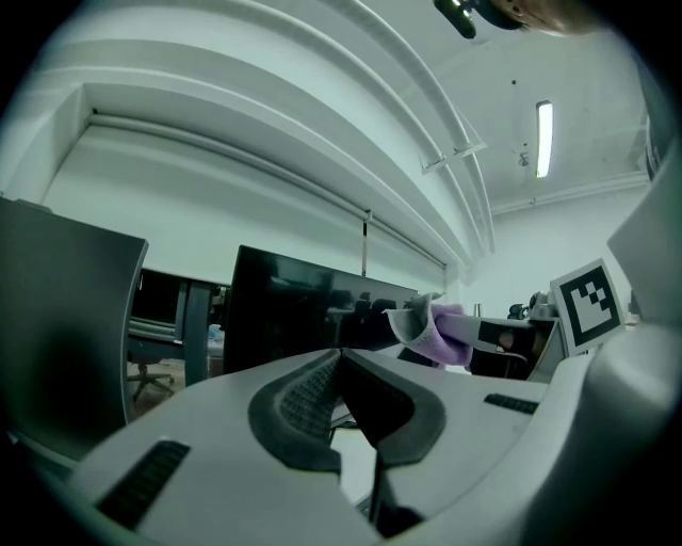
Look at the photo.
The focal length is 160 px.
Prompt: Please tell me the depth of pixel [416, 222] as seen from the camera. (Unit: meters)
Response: ~1.198 m

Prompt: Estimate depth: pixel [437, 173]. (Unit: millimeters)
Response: ~926 mm

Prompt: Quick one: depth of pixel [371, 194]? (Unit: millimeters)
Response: ~930 mm

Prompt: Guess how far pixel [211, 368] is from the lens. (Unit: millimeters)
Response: ~491 mm

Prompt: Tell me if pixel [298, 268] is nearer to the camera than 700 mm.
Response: yep

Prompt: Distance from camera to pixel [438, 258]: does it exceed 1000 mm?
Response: yep

